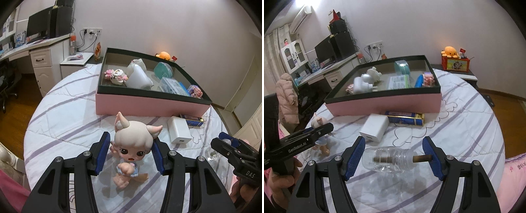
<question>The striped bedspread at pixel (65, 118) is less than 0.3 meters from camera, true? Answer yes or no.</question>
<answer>Yes</answer>
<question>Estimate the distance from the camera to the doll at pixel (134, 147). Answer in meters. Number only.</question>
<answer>0.085</answer>
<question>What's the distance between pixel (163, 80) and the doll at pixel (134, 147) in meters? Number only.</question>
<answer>0.222</answer>
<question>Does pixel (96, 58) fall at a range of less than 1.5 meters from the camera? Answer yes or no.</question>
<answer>Yes</answer>
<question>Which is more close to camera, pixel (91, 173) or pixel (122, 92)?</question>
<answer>pixel (91, 173)</answer>
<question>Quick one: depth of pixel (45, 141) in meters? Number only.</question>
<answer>0.108</answer>
